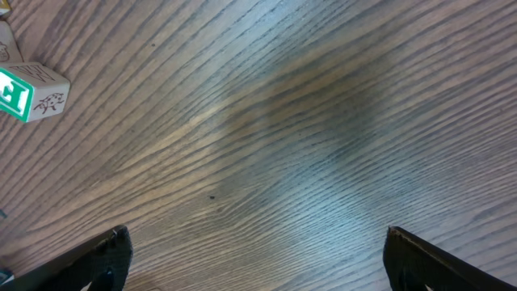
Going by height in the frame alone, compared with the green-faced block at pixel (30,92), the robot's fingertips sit lower.
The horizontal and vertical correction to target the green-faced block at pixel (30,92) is 15.1 cm left and 3.1 cm up.
